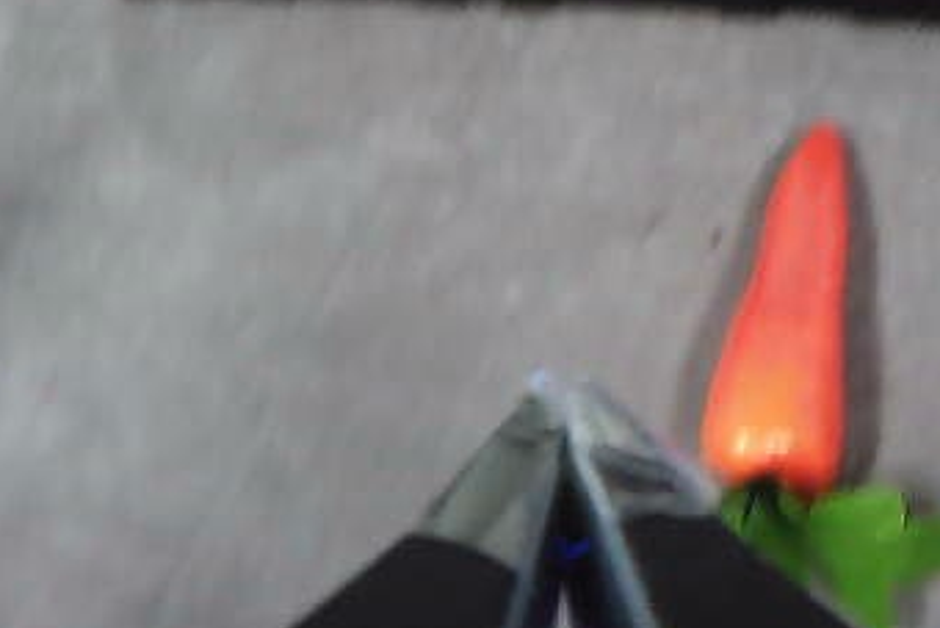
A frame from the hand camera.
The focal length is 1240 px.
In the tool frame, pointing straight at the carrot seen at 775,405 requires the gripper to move down.
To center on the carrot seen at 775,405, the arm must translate right.
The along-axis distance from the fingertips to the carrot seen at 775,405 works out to 19.0 cm.
